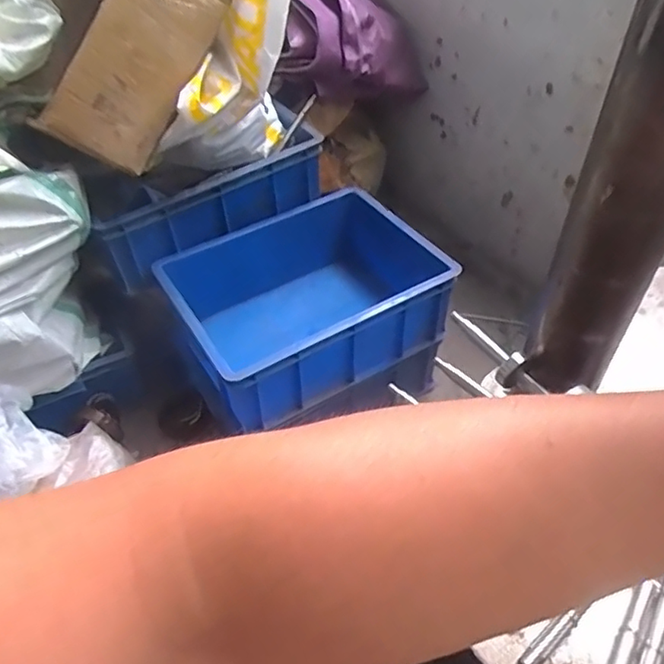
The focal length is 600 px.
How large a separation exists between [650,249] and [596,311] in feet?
0.184

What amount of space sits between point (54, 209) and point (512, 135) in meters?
0.822

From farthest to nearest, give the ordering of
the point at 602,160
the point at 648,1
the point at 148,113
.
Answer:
1. the point at 148,113
2. the point at 602,160
3. the point at 648,1

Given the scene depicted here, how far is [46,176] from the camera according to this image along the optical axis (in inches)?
31.27

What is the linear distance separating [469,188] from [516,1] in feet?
1.318

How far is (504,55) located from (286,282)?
566 millimetres

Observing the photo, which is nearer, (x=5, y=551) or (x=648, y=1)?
(x=5, y=551)

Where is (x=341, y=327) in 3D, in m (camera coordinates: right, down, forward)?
(0.012, -0.007, 0.840)

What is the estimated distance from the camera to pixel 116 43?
0.730 m

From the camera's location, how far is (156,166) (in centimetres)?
89.8

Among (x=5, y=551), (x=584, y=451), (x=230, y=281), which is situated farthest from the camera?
(x=230, y=281)

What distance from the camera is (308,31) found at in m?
1.001

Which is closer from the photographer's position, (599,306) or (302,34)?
(599,306)

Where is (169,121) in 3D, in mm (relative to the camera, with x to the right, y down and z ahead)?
(-226, -293, 821)

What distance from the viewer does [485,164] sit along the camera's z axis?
1.246m

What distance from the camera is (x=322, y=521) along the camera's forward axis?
0.194 meters

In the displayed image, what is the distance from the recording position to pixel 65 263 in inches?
34.73

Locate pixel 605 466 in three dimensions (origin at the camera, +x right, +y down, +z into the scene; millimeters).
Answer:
(95, 47, 213)

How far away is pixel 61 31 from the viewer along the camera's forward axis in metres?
0.861

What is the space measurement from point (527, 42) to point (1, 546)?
1103mm

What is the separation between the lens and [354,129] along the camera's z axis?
1.326 meters

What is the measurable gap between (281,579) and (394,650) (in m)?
0.060

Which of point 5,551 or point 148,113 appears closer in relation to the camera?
point 5,551
